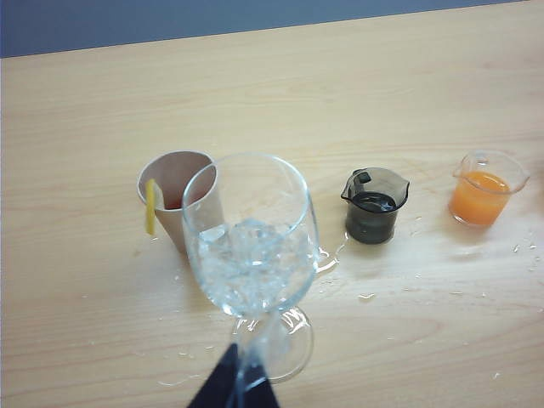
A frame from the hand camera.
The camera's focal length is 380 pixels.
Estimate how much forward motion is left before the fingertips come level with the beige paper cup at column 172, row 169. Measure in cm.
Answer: around 28.6 centimeters
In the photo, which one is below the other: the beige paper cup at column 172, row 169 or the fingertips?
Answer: the fingertips
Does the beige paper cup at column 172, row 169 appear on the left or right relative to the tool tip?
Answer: left
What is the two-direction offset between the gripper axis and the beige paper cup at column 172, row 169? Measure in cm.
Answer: 9.9 centimeters to the left and 7.5 centimeters down
